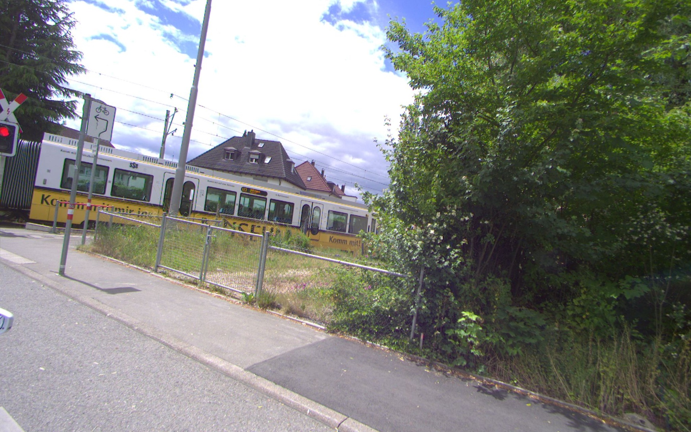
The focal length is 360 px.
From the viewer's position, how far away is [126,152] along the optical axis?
1574 cm

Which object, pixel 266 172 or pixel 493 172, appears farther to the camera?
pixel 266 172

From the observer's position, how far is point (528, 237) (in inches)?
190

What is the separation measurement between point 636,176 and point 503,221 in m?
1.55

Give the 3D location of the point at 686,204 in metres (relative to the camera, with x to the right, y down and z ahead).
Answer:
(3.98, -0.24, 4.16)

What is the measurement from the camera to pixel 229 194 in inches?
711

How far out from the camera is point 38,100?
21.8 metres

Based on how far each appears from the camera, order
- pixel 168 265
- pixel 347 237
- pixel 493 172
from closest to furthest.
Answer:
pixel 493 172 → pixel 168 265 → pixel 347 237

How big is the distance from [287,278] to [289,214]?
12.0 metres

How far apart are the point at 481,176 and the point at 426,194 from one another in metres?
1.72

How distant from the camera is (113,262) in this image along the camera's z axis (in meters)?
7.92

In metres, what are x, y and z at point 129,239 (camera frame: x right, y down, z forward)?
(-5.23, 0.32, 8.53)

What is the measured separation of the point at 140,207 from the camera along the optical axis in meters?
15.8

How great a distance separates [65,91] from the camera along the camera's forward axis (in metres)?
23.2

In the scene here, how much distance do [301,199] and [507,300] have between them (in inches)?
674

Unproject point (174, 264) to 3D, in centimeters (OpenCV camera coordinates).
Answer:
(-383, 83, 786)

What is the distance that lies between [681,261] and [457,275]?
9.15 feet

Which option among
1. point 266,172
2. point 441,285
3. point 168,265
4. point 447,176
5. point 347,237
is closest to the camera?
point 441,285

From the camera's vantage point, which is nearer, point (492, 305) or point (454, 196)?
point (454, 196)

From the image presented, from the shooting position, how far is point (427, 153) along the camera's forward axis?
5229 millimetres

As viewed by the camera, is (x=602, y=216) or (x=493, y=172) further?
(x=602, y=216)

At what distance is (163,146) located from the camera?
22243 mm

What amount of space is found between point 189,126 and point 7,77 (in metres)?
15.2
